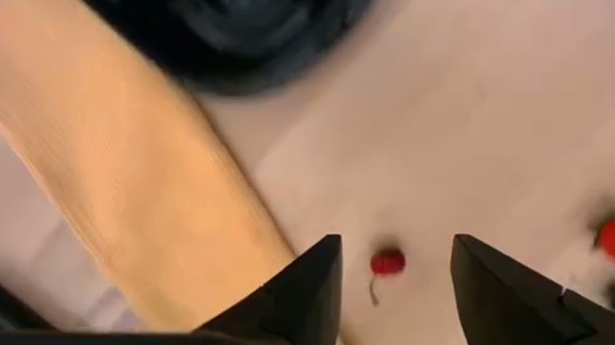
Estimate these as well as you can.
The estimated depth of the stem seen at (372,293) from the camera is 28.5 centimetres.
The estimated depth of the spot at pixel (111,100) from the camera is 26.4 centimetres.
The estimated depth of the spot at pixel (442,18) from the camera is 24.5 centimetres.
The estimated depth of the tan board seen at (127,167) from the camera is 26.7 centimetres.
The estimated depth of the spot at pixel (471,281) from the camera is 8.2 centimetres.
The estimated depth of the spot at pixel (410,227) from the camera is 27.3 centimetres.
